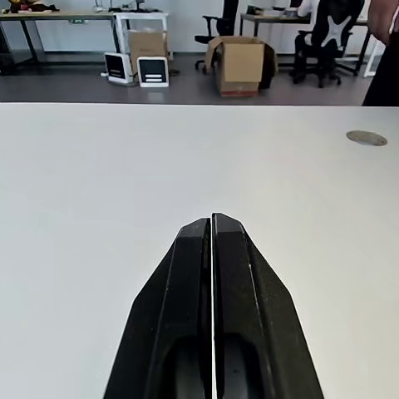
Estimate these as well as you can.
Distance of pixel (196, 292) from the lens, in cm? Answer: 6.1 cm
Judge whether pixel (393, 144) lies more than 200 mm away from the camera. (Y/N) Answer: Y
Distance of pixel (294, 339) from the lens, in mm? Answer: 53 mm
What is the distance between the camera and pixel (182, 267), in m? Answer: 0.067 m
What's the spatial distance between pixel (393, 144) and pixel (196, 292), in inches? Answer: 17.4 in
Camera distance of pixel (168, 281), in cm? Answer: 6.3 cm
